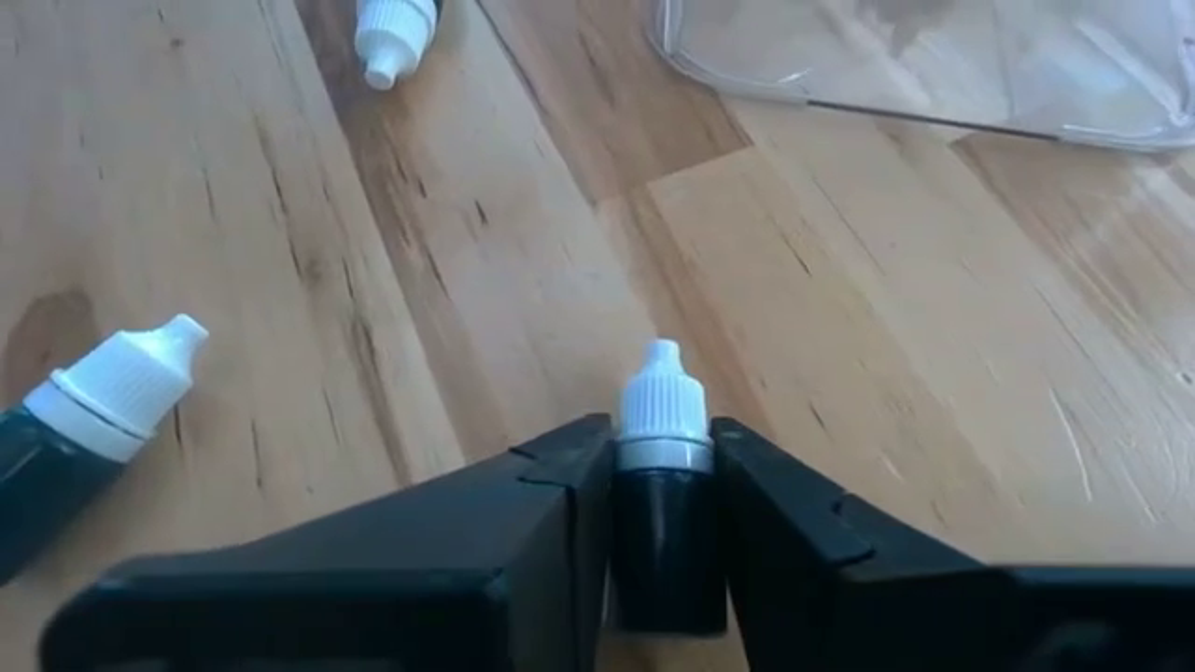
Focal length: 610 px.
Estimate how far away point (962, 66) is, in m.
0.157
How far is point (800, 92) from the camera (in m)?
0.152
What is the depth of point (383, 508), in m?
0.060
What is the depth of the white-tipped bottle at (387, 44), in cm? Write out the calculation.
True size ≈ 1.6 cm
Endpoints: (355, 44), (426, 44)
Apparent size = 426 - 355 = 71 px
Depth = focal length * true size / apparent size = 610 * 1.6 / 71 = 13.7 cm
